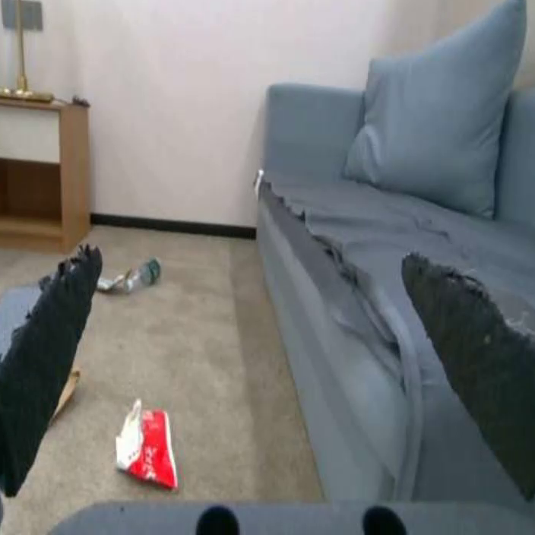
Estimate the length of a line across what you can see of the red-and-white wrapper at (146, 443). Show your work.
True span ≈ 10.5 cm
Edges: (115, 445), (170, 443)
Span in pixels = √((170 − 115)² + (445 − 443)²) = 55 px
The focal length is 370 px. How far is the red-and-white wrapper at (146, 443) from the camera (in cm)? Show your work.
Depth = focal length × true span ÷ span in pixels = 370 × 10.5 ÷ 55 = 70.6 cm
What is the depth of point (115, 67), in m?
1.737
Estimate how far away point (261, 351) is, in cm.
105.8
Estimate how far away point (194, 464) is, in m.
0.699
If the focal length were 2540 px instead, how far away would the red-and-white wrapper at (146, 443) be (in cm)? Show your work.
Depth = focal length × true span ÷ span in pixels = 2540 × 10.5 ÷ 55 = 484.9 cm
